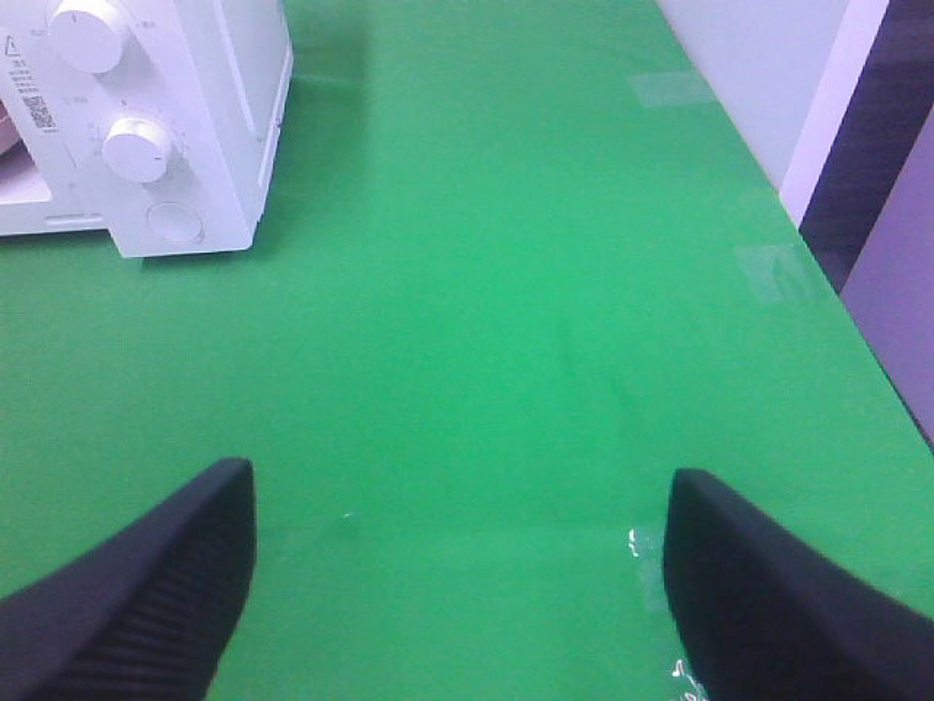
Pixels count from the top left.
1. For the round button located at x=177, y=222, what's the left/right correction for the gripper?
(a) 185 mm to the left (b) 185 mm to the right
(a)
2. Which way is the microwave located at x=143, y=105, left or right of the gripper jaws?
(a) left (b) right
(a)
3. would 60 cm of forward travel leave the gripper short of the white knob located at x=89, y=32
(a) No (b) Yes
(a)
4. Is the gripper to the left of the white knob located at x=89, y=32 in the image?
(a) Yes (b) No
(b)
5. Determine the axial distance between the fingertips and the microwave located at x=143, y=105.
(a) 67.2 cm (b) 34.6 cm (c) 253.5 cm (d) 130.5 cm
(b)
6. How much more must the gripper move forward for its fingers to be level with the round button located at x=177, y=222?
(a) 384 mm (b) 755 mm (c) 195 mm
(a)
